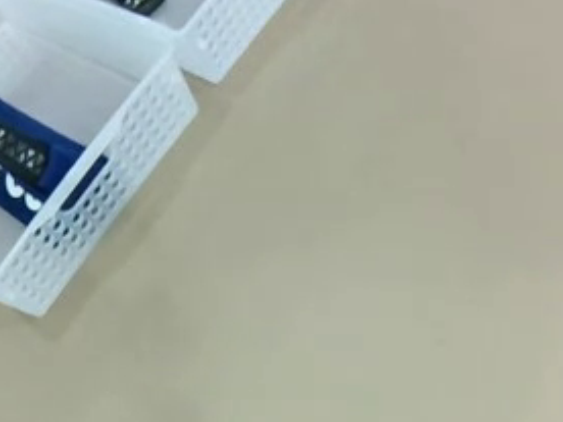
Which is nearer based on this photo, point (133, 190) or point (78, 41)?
point (133, 190)

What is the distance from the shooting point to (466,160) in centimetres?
46.7

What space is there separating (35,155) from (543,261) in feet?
1.07

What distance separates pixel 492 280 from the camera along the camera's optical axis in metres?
0.43

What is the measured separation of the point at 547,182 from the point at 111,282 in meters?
0.30

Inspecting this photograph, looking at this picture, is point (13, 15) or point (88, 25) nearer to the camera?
point (88, 25)

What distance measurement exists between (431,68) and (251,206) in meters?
0.16

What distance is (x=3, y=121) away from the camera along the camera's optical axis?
491 millimetres

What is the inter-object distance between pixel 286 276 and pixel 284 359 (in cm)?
5.5

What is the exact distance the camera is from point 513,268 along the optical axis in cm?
42.6

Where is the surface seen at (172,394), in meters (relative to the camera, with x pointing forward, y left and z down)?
(0.452, 0.068, 0.115)

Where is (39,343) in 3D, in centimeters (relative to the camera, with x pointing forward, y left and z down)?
(49.8, 17.0, 9.2)

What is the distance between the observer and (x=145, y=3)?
606 mm

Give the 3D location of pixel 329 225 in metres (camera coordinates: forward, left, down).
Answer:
(0.474, -0.031, 0.009)

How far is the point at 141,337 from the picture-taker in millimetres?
476

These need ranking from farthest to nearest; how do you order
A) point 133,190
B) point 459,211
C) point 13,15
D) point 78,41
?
point 13,15
point 78,41
point 133,190
point 459,211

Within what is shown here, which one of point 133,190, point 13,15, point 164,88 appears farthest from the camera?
point 13,15

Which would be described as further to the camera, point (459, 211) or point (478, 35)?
point (478, 35)

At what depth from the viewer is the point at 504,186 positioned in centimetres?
45.0

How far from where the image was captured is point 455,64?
0.50m

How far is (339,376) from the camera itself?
0.43 m

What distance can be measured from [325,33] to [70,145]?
0.20 metres

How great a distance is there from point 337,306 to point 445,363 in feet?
0.25
